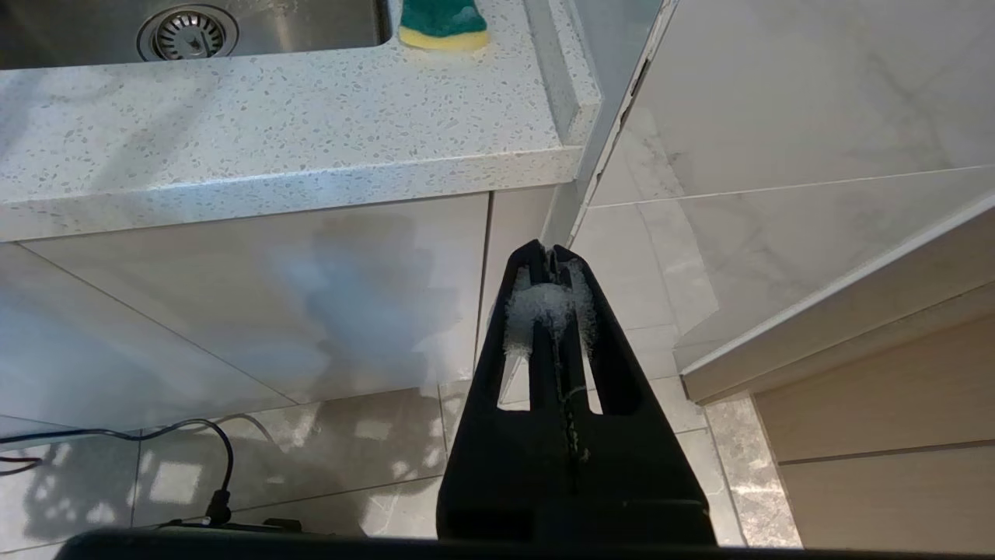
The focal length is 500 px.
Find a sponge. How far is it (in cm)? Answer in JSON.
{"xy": [444, 26], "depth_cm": 31.3}
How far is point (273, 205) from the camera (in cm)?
30.3
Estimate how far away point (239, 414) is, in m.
0.938
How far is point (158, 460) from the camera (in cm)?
90.3
